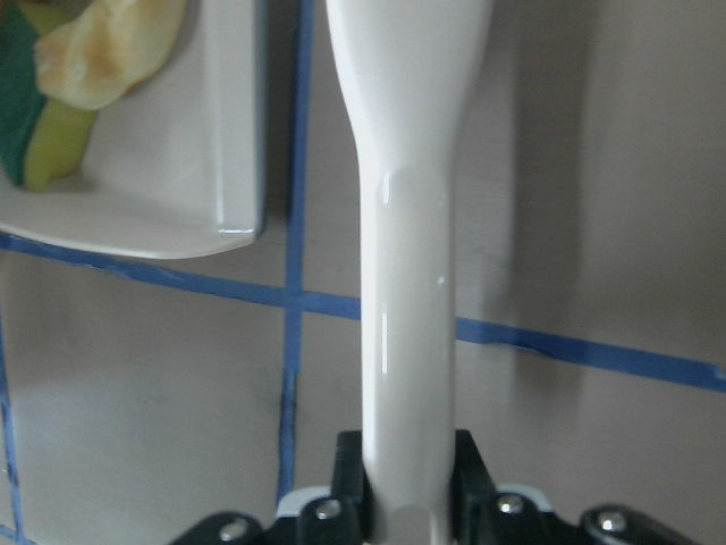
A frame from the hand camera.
> Guess how far the surface at x=135, y=500 is from the lens. Give it in mm. Leave out the unit.
327
> Is the separation between the surface at x=386, y=318 and the camera under 200 millimetres?
Yep.
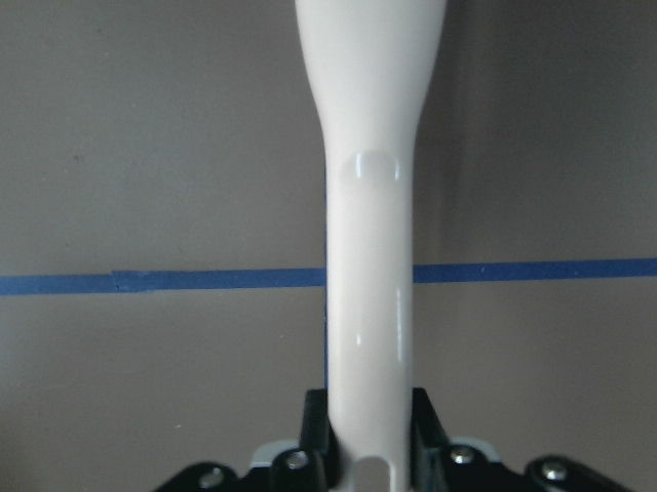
> Guess how far the surface at x=549, y=466 is from the lens. Give it in mm. Leave out the unit.
107
> Is the separation between the surface at x=360, y=467 and the camera under 200 millimetres?
Yep.
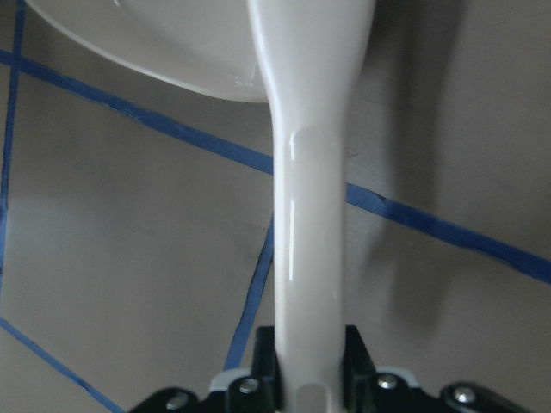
> Guess how far the surface at x=485, y=397 is from the lens. Give it in mm. Leave out the unit.
103
> Is the separation between the surface at x=15, y=104 and the camera under 700 millimetres?
Yep.
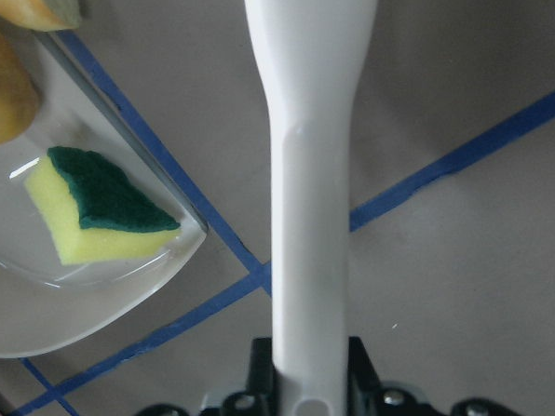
> Guess how far the surface at x=388, y=44 is from the lens. Give it in mm. Leave out the unit.
180
> Is the separation between the surface at x=79, y=137 and the camera under 520 millimetres?
Yep.
